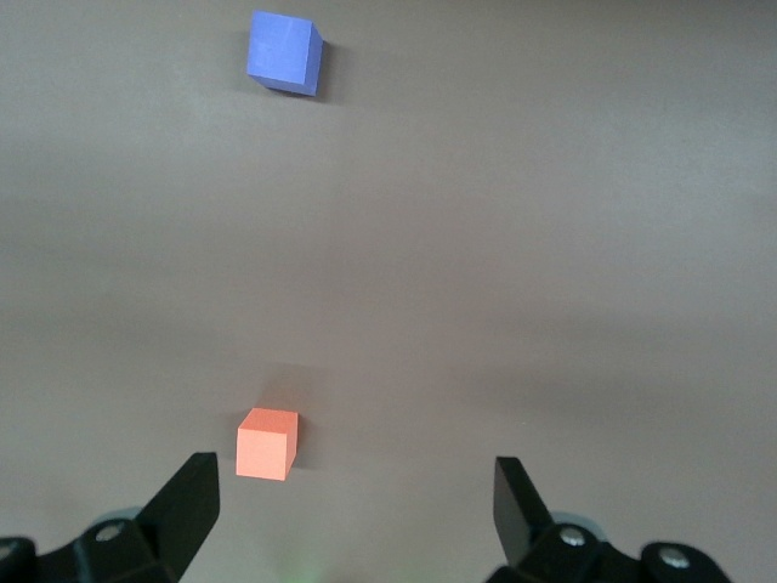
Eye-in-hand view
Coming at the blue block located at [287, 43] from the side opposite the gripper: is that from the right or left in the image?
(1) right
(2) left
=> (2)
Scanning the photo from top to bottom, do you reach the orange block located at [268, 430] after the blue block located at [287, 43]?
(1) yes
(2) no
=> (1)
